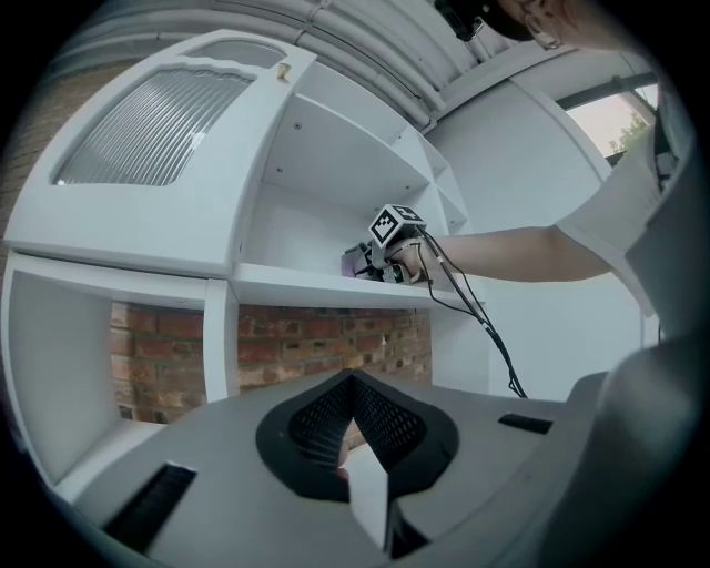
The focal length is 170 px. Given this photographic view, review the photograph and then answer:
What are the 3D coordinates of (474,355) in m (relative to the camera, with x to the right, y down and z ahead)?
(0.446, 0.269, 0.523)

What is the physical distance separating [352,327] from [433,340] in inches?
15.06

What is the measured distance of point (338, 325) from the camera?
517mm

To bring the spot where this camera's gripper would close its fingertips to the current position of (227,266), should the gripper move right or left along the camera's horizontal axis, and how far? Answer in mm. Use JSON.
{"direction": "left", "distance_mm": 97}

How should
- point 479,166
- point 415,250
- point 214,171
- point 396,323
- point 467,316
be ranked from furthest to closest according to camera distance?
point 479,166
point 396,323
point 467,316
point 415,250
point 214,171

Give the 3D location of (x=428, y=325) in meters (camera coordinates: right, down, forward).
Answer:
(0.393, 0.223, 0.837)

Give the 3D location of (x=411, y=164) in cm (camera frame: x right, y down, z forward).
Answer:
(13.7, -29.3, 34.9)

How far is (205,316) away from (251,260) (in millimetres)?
276

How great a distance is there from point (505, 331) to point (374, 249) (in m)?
0.548

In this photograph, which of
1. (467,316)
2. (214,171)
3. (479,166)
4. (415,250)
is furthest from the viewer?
(479,166)

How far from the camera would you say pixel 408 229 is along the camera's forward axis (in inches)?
11.59

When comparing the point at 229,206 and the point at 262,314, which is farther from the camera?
the point at 262,314

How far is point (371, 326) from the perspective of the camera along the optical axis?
23.41 inches

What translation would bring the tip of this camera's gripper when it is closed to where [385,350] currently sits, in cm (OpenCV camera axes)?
(11.0, 20.3, 50.9)

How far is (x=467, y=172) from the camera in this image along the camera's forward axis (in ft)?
2.736

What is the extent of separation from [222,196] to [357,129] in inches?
12.04

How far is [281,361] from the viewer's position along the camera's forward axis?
0.394 m

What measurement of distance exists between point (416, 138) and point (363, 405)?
0.729 m

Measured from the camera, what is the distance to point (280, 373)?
0.386 meters

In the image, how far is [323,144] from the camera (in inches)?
11.47

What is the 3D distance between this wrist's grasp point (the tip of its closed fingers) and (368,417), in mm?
37

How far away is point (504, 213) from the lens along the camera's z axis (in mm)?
686

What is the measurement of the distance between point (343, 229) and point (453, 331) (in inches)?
22.38

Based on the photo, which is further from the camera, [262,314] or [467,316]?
[467,316]

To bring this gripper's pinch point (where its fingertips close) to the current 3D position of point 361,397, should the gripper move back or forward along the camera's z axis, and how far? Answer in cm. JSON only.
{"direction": "back", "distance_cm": 2.0}

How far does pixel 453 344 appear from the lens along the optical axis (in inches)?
23.45

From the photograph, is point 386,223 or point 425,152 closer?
point 386,223
